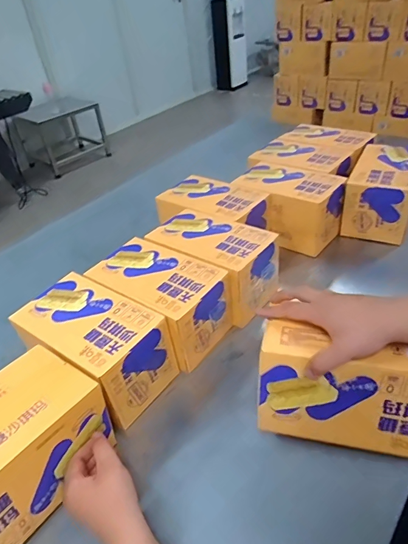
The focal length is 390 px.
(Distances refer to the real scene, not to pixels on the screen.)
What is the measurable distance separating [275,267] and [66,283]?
14.88 inches

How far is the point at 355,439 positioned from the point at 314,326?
14.9cm

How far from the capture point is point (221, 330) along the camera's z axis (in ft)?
2.22

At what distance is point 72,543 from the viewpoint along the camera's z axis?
45.3cm

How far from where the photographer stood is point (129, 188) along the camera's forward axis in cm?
102.3

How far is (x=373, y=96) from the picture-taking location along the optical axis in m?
1.63

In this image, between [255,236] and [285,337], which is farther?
[255,236]

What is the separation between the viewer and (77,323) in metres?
0.58

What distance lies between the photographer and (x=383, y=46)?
1.49 meters

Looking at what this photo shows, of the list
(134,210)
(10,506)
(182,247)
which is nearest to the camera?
(10,506)

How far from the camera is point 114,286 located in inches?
25.08

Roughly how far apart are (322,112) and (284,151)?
952mm

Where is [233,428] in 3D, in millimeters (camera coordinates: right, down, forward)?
(44, 232, 565)

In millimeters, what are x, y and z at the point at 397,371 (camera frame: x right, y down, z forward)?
(212, 109, 421)

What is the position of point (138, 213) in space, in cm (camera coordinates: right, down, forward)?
(-17.5, -15.6, 103.9)

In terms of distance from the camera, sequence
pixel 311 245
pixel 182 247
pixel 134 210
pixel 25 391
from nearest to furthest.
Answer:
pixel 25 391 < pixel 182 247 < pixel 311 245 < pixel 134 210

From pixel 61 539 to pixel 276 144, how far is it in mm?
959

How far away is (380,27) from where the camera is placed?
1462 mm

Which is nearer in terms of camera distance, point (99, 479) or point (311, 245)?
point (99, 479)

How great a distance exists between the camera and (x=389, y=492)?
0.45 meters

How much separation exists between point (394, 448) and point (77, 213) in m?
0.83

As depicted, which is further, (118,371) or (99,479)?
(118,371)

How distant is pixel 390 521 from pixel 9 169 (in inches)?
103.03
